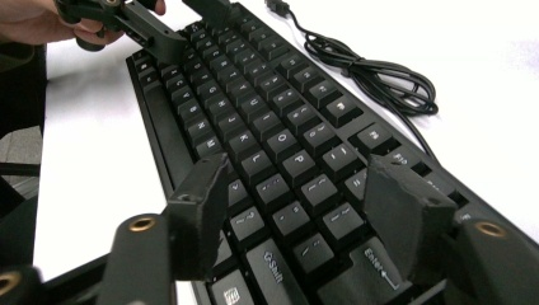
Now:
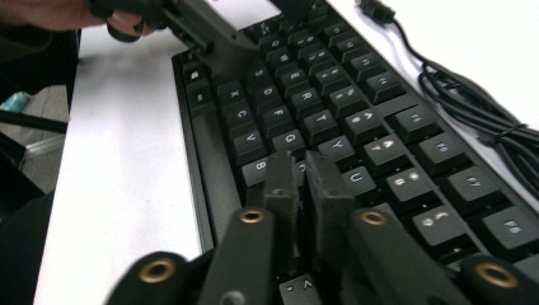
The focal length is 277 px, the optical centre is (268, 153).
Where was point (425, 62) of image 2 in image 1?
[307, 33]
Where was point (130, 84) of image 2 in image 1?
[94, 86]
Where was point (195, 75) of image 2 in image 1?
[144, 66]
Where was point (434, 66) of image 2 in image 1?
[313, 35]
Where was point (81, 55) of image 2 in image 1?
[50, 76]
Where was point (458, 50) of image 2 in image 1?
[333, 24]
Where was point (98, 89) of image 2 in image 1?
[68, 94]
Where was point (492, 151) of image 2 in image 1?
[350, 80]
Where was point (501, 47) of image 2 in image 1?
[360, 19]
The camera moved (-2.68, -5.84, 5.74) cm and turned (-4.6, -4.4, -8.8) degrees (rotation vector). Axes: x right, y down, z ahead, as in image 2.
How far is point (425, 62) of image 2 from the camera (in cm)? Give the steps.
In image 1: (307, 33)
Lens distortion: small
Without the rotation = (307, 33) rotated by (4.6, 4.4, 8.8) degrees = (352, 13)
Shift in x = 352 − 425 = -73 px
Pixels from centre = 352 − 268 = 84 px
Depth = (focal length × move right − pixels from centre × move ahead) ÷ shift = (277 × (-2.68) − 84 × 5.74) ÷ (-73) = (-742.36 − 482.16) ÷ (-73) = -1224.52 ÷ (-73) = 16.8 cm
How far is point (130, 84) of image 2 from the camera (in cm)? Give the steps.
In image 1: (94, 86)
Lens distortion: small
Without the rotation = (94, 86) rotated by (4.6, 4.4, 8.8) degrees = (132, 41)
Shift in y = 41 − 84 = -43 px
Pixels from centre = 41 − 153 = -112 px
Depth = (focal length × move down − pixels from centre × move ahead) ÷ shift = (277 × (-5.84) − (-112) × 5.74) ÷ (-43) = (-1617.68 − (-642.88)) ÷ (-43) = -974.8 ÷ (-43) = 22.7 cm
